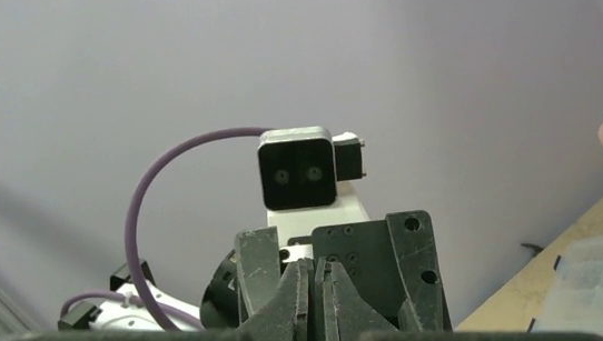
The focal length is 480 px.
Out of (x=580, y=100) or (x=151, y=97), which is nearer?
(x=151, y=97)

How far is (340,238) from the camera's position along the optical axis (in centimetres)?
23.5

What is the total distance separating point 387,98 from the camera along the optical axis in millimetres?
763

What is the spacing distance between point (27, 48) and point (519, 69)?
2.478 ft

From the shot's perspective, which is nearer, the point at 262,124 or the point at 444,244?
the point at 262,124

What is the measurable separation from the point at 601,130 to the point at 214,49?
1.727 ft

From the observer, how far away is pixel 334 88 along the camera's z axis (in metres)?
0.75

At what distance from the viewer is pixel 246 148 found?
2.440 feet

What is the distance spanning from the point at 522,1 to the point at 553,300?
47.9cm

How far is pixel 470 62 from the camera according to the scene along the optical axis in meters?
0.77

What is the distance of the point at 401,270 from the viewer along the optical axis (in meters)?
0.22

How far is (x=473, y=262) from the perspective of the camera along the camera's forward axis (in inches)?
31.66

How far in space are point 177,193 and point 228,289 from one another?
0.45m

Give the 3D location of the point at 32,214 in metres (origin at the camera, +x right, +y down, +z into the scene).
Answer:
(-0.394, 0.065, 0.724)

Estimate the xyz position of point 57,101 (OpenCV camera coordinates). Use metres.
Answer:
(-0.352, -0.100, 0.711)

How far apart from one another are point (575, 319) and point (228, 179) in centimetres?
50.3

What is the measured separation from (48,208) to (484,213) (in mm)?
685

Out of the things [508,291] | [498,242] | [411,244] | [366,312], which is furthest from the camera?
[498,242]

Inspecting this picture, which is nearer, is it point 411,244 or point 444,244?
point 411,244

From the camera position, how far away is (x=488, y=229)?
80.2cm

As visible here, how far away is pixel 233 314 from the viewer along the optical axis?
0.32 metres

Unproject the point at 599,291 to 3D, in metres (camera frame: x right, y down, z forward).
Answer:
(0.361, 0.147, 0.564)

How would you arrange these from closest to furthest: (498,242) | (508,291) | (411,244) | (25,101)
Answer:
(411,244) → (25,101) → (508,291) → (498,242)
